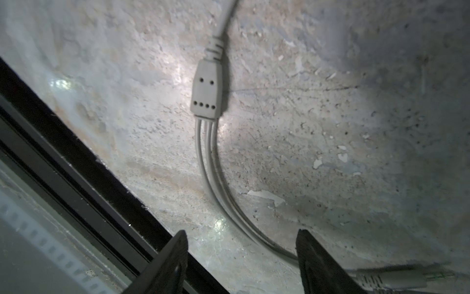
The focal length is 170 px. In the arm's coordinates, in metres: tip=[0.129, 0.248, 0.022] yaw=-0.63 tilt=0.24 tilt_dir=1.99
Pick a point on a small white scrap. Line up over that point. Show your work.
Small white scrap: at (343, 156)
Spot straight below the gripper: (245, 215)
Offset right in the image ≈ 0.051 m
Offset up in the image ≈ 0.045 m
Image right, in the arm's axes = (cos(yaw), sin(yaw)) = (cos(-0.63), sin(-0.63)) = (0.808, -0.589)
Image up, in the arm's axes = (-sin(yaw), cos(yaw)) = (0.589, 0.808)
Move = offset right · image right + offset up · image up = 0.051 · (0.808, -0.589) + 0.045 · (0.589, 0.808) = (0.068, 0.006) m
Target = tip + move = (0.129, 0.248) + (0.068, 0.006) = (0.197, 0.254) m
Distance to move = √(0.068² + 0.006²) = 0.068 m
Lined up to begin with (within 0.02 m)? 0.068 ≥ 0.02, so no
